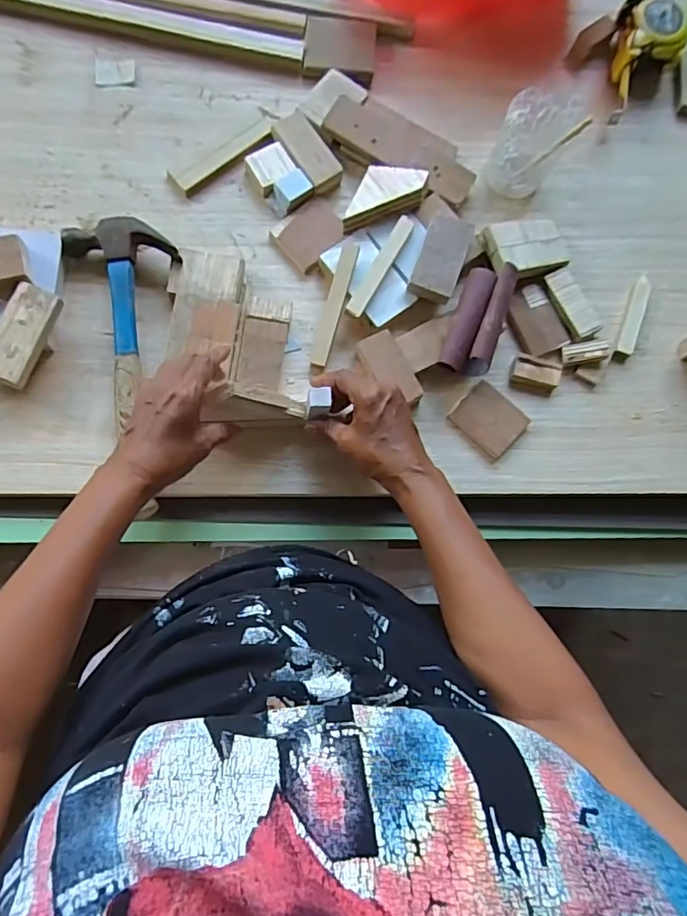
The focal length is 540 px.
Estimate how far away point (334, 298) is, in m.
0.514
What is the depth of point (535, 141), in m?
0.498
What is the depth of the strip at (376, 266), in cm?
51.7
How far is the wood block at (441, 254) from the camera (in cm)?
51.3
